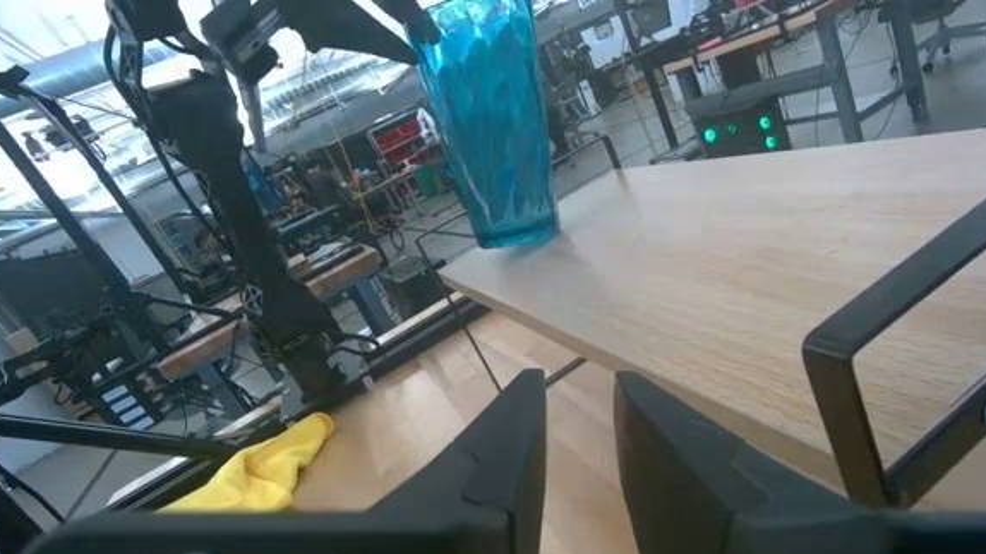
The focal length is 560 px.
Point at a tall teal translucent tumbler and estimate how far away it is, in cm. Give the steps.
Pixel: (477, 69)
Edges: (439, 129), (545, 114)
Size in the image = √((545 − 439)² + (129 − 114)²) = 107 px
Actual size ≈ 7.7 cm
Depth = focal length × actual size ÷ size in the image = 560 × 7.7 ÷ 107 = 40.3 cm
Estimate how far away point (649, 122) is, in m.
3.033
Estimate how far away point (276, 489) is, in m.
0.548
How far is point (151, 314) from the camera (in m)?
1.954
